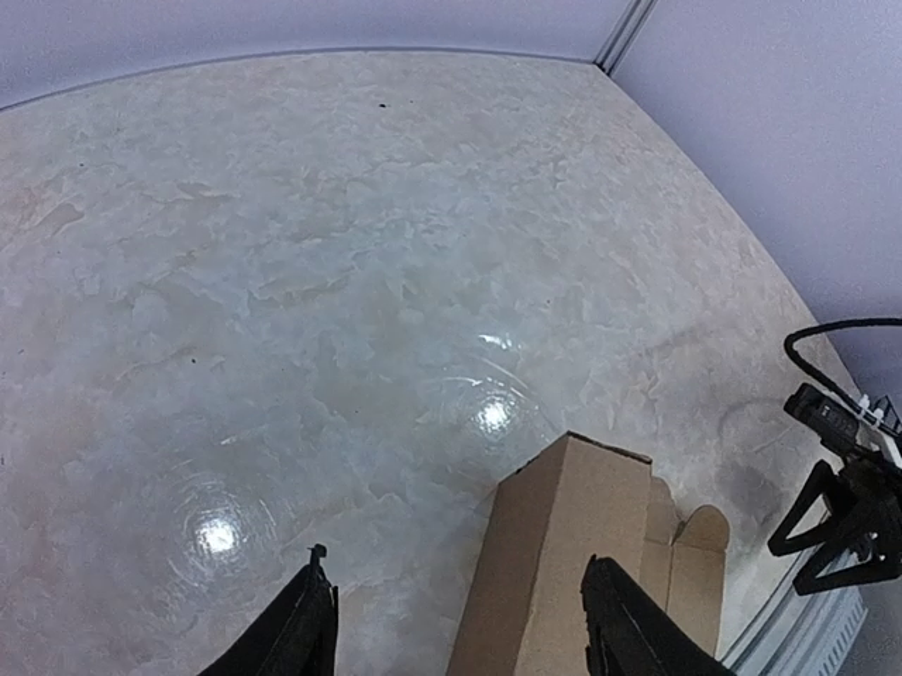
Query: Left or right of the gripper: the box @ (587, 499)?
Result: right
Query: How far must you still advance to be level with the box @ (587, 499) in mm? Leave out the unit.
Result: 95
